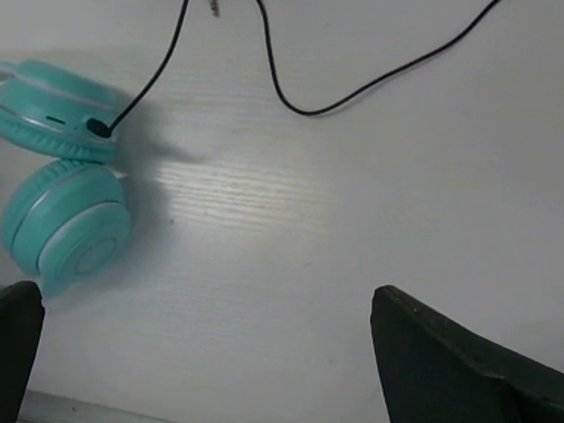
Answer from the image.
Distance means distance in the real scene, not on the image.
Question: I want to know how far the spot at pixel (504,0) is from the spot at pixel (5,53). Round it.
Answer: approx. 0.36 meters

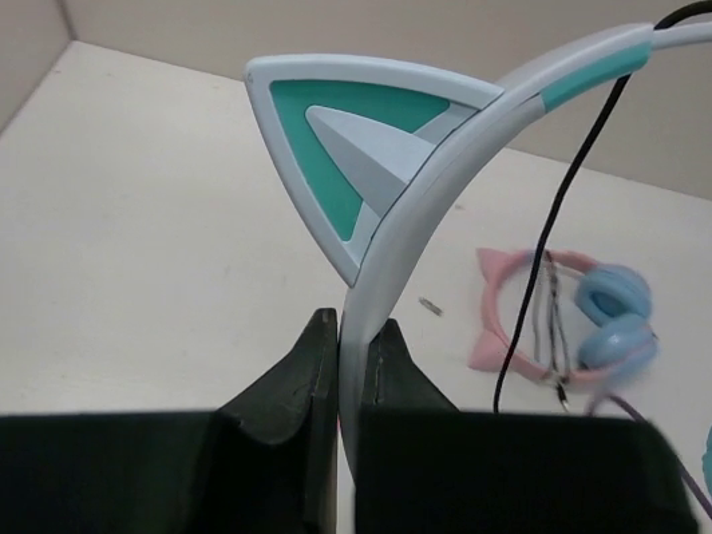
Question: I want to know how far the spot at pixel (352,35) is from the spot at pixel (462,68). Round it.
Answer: approx. 0.15 meters

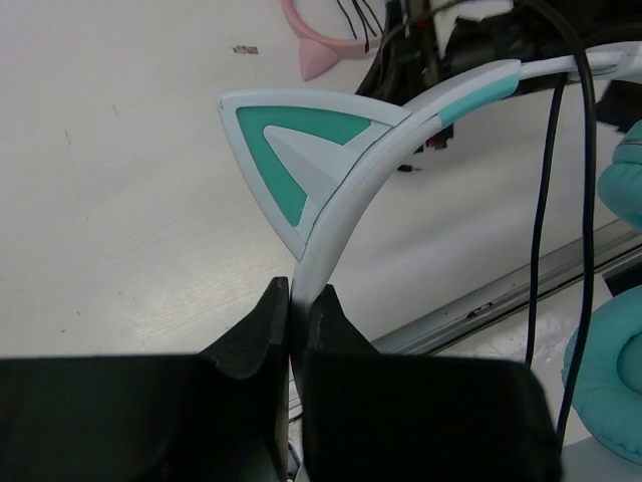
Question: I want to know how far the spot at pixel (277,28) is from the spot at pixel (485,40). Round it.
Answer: approx. 0.32 meters

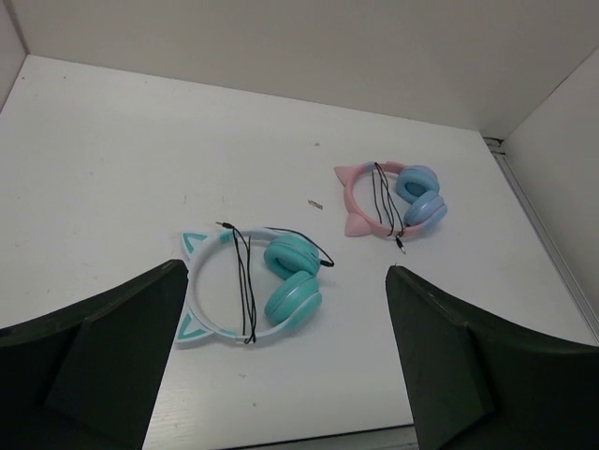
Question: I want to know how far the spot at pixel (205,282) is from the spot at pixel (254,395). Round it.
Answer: approx. 0.17 meters

